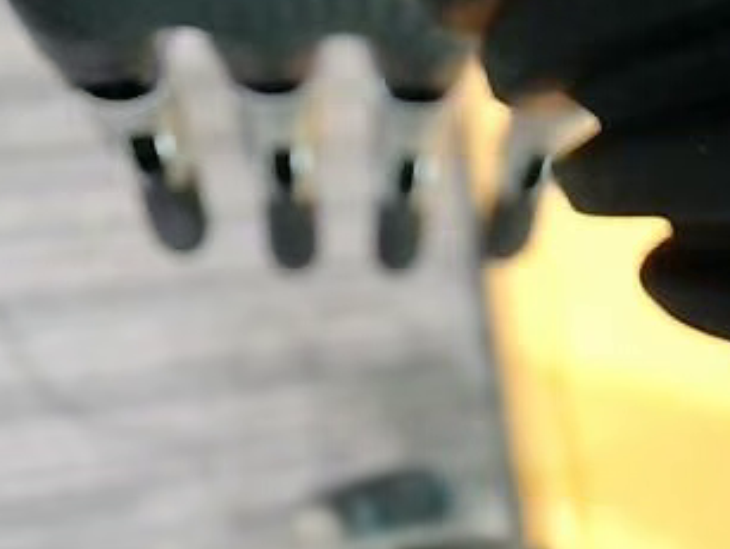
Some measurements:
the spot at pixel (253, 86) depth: 17 centimeters
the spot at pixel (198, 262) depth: 58 centimeters
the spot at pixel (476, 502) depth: 56 centimeters
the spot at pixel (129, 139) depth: 18 centimeters
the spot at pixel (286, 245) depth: 24 centimeters
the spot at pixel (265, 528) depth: 53 centimeters
